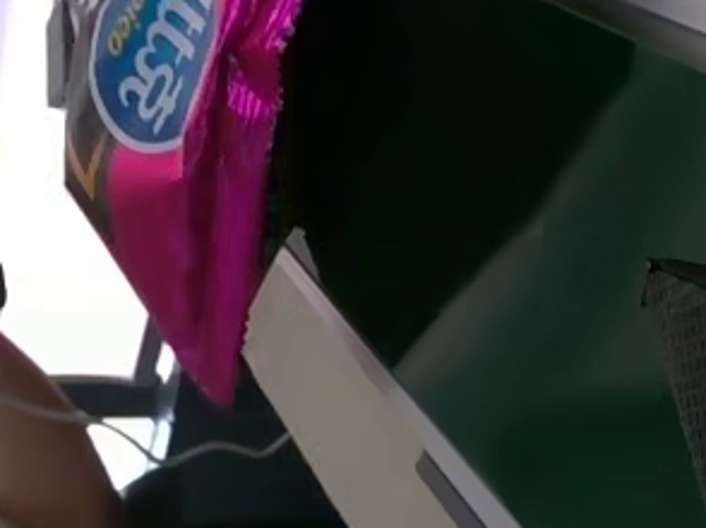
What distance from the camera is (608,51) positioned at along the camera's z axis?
0.487 feet

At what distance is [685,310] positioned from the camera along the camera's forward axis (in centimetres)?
9.9

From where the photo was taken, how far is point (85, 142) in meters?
0.230

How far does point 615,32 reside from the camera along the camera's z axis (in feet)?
0.486

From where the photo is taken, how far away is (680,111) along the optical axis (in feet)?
0.458

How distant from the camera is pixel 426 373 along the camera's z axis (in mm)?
184

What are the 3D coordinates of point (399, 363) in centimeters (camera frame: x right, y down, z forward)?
(0.9, 1.9, 18.9)

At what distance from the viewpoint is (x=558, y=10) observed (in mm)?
155

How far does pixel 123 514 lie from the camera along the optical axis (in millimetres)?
815

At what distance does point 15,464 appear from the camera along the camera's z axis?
733 mm
